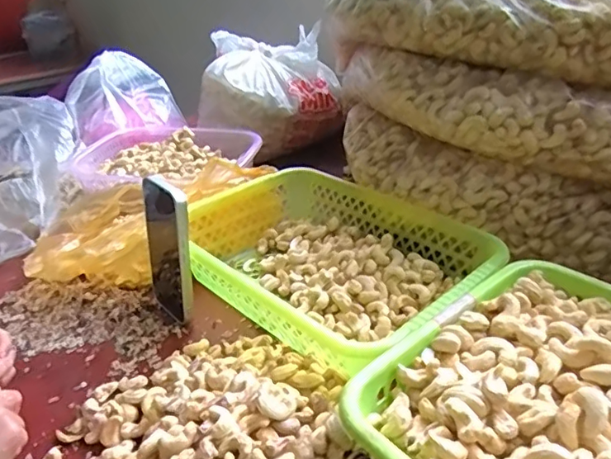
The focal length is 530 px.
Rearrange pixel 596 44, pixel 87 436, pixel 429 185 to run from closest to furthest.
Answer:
pixel 87 436
pixel 596 44
pixel 429 185

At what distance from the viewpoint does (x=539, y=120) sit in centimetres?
53.5

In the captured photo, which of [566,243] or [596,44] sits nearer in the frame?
[596,44]

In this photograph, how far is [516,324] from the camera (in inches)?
15.84

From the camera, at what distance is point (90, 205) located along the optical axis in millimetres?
723

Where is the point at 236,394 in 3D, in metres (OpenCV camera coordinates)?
(-0.052, 0.125, 0.404)

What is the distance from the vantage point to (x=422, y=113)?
2.013ft

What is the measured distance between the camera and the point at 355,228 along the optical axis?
673 millimetres

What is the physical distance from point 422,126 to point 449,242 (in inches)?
5.49

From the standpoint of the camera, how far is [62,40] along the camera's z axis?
1938 millimetres

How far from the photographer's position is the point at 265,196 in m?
0.71

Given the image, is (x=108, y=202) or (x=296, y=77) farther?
(x=296, y=77)

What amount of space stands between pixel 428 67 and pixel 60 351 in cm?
51.8

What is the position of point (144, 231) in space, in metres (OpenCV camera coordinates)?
(-0.189, 0.002, 0.626)

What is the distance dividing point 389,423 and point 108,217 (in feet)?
1.65

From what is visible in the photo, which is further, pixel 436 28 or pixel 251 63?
pixel 251 63

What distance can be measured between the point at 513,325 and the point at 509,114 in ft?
0.80

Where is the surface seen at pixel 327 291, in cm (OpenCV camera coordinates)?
(2.4, 6.6, 57.5)

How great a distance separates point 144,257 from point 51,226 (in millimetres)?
180

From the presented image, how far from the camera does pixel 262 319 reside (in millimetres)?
543

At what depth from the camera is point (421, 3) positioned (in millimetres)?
597

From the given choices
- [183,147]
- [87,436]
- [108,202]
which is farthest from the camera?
[183,147]

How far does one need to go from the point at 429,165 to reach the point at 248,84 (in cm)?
42.5
